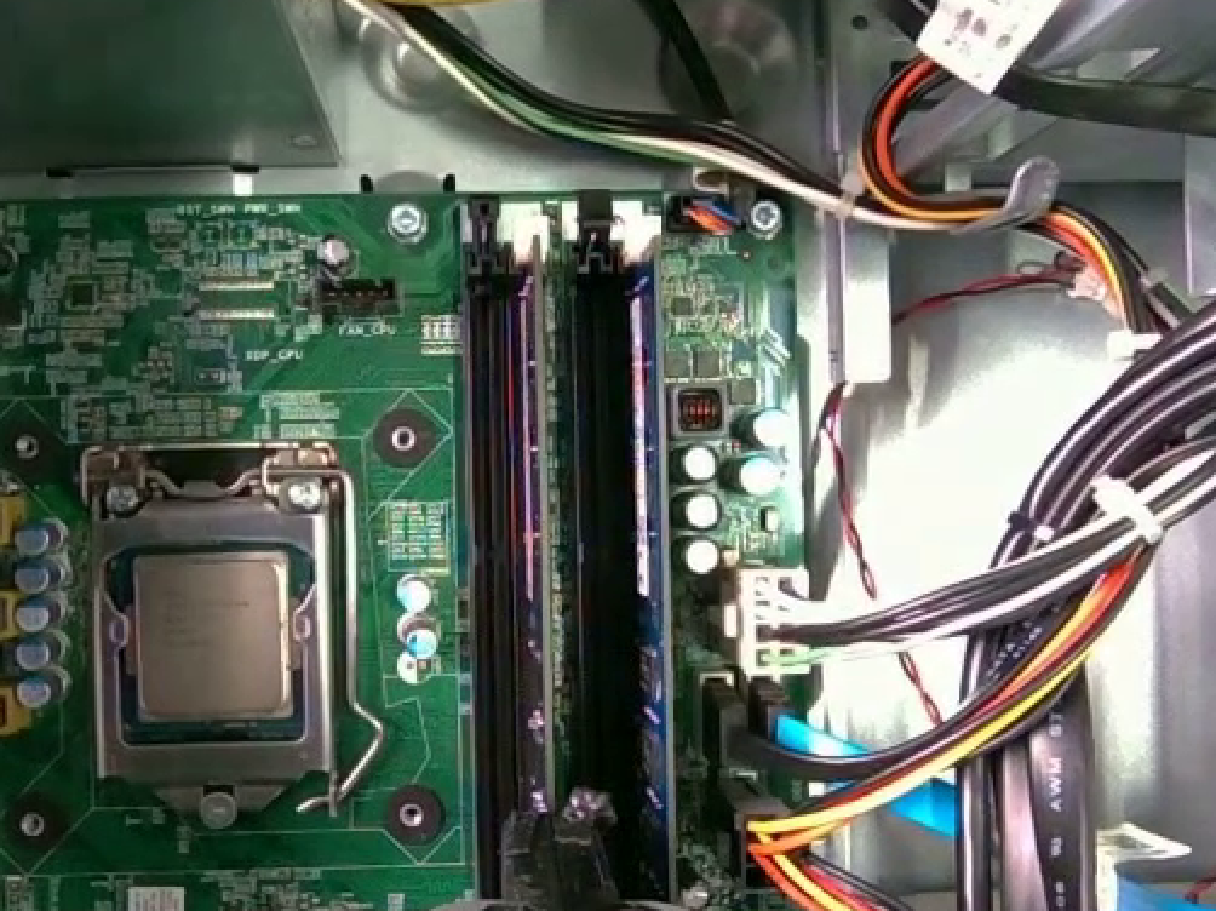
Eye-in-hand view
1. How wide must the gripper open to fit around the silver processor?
around 2.9 centimeters
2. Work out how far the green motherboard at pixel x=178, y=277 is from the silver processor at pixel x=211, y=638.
around 7.2 centimeters
